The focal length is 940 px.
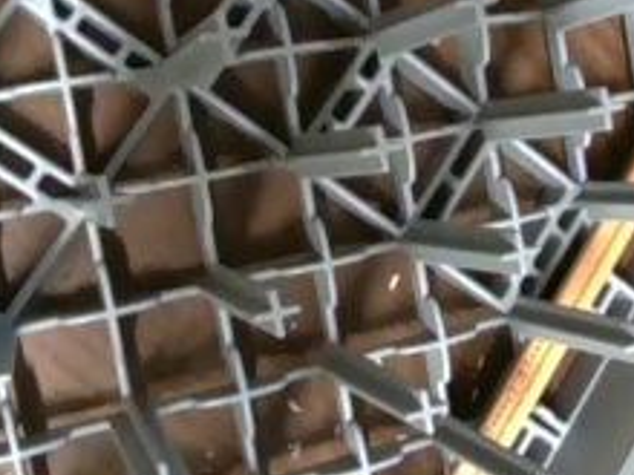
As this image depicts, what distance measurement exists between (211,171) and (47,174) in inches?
2.10

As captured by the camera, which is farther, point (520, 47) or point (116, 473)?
point (520, 47)

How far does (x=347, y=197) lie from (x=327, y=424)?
83mm

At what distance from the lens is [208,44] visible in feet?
0.927

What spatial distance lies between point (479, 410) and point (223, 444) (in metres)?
0.099

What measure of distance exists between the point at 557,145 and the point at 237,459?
0.169 meters

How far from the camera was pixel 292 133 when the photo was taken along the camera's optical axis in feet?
1.073

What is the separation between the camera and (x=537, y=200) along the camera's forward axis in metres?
0.361

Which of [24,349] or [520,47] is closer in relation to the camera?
[24,349]

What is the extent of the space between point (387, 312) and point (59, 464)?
0.126m

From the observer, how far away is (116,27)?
0.305 m

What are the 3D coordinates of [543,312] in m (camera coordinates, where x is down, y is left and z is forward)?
(0.027, -0.083, 0.343)

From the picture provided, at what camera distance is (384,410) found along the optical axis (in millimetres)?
345

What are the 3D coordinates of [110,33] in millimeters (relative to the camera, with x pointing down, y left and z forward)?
(-67, 67, 305)

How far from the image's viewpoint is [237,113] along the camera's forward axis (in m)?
0.320

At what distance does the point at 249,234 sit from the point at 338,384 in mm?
63

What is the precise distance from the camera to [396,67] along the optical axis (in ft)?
1.114

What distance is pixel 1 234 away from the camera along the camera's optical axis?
0.993 ft

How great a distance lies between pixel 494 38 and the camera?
0.358m

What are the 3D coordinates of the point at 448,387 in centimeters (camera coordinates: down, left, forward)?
(5.7, -5.0, 35.7)

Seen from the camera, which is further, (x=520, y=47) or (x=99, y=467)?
(x=520, y=47)
